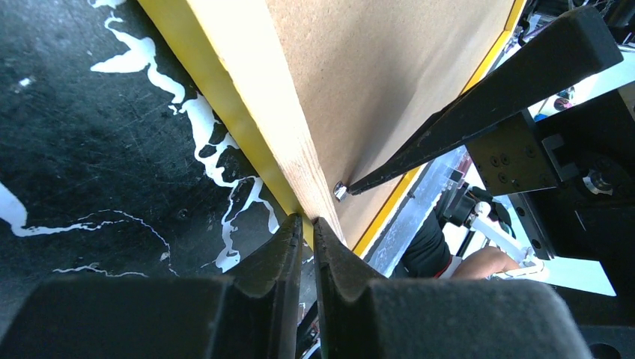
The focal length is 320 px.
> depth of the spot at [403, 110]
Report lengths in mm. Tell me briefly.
Around 212 millimetres.
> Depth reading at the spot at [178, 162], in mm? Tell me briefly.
Its depth is about 92 millimetres.
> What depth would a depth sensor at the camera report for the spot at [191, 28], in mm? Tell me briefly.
Its depth is about 62 millimetres.
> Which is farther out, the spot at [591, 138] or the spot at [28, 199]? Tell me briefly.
Probably the spot at [591, 138].
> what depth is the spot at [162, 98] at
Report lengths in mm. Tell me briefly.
78 millimetres from the camera.
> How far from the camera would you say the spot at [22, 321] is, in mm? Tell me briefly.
Somewhere near 31 millimetres.
